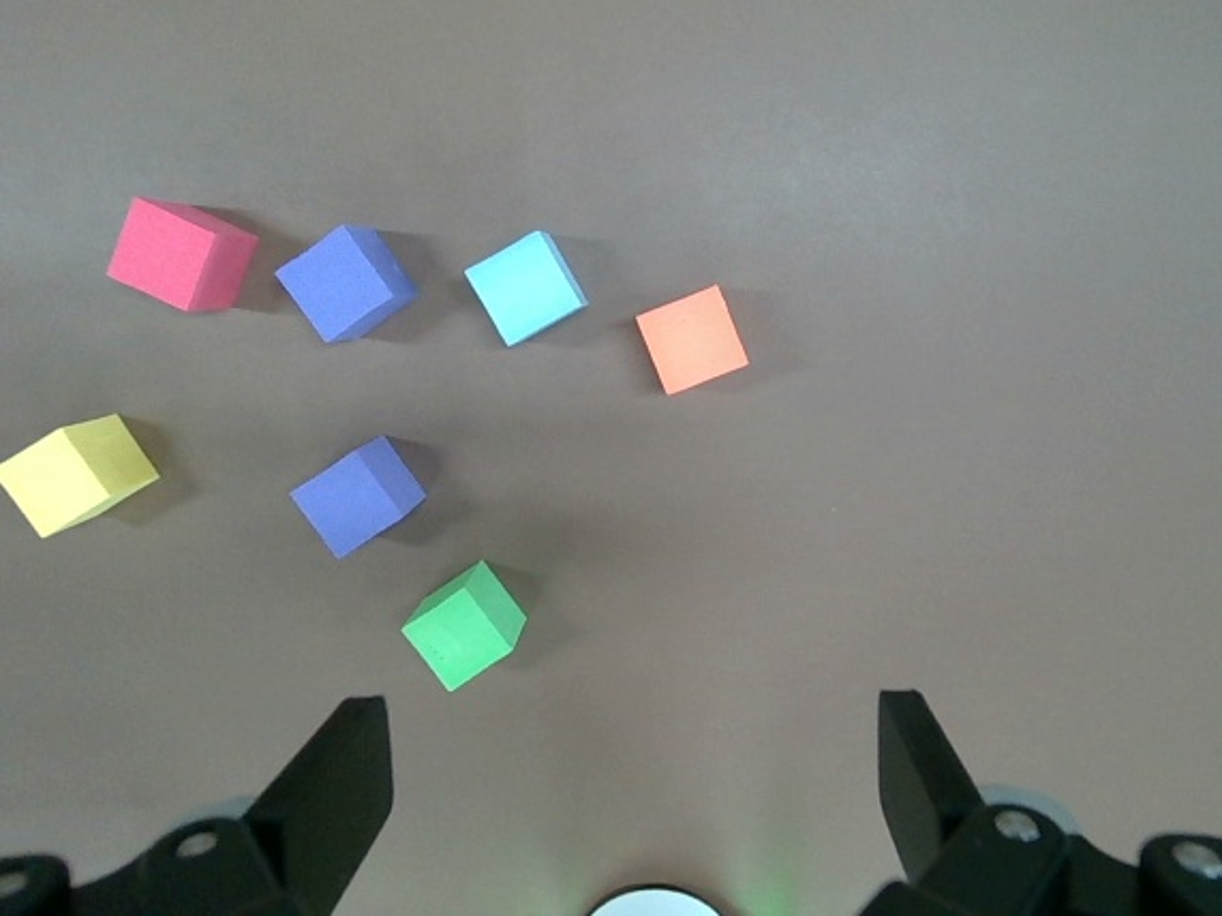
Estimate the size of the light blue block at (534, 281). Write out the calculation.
True size ≈ 6.3 cm
Edges: (487, 309), (565, 265)
Apparent size = sqrt((565 - 487)^2 + (309 - 265)^2) = 90 px
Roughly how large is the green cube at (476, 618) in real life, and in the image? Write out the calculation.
True size ≈ 7.6 cm
Edges: (424, 657), (509, 595)
Apparent size = sqrt((509 - 424)^2 + (657 - 595)^2) = 105 px
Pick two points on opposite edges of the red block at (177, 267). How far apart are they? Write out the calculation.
True size ≈ 6.8 cm
Edges: (165, 301), (199, 211)
Apparent size = sqrt((199 - 165)^2 + (301 - 211)^2) = 96 px
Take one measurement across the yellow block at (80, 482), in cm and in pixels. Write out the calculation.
True size ≈ 6.5 cm
Edges: (51, 433), (98, 511)
Apparent size = sqrt((98 - 51)^2 + (511 - 433)^2) = 91 px
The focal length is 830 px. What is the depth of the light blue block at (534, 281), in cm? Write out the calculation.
Depth = focal length * true size / apparent size = 830 * 6.3 / 90 = 58.1 cm
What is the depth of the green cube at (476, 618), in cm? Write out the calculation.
Depth = focal length * true size / apparent size = 830 * 7.6 / 105 = 60.1 cm
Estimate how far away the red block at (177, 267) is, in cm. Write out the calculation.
Depth = focal length * true size / apparent size = 830 * 6.8 / 96 = 58.8 cm
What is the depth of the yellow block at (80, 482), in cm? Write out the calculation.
Depth = focal length * true size / apparent size = 830 * 6.5 / 91 = 59.3 cm
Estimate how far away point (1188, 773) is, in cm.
69.7
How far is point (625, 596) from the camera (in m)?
0.672
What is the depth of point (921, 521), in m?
0.662
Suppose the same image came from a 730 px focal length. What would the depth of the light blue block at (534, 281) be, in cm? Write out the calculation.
Depth = focal length * true size / apparent size = 730 * 6.3 / 90 = 51.1 cm
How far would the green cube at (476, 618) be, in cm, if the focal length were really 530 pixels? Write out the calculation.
Depth = focal length * true size / apparent size = 530 * 7.6 / 105 = 38.4 cm
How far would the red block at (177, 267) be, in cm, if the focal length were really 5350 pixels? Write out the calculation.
Depth = focal length * true size / apparent size = 5350 * 6.8 / 96 = 379.0 cm
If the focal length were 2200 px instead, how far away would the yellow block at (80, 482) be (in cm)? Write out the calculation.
Depth = focal length * true size / apparent size = 2200 * 6.5 / 91 = 157.1 cm
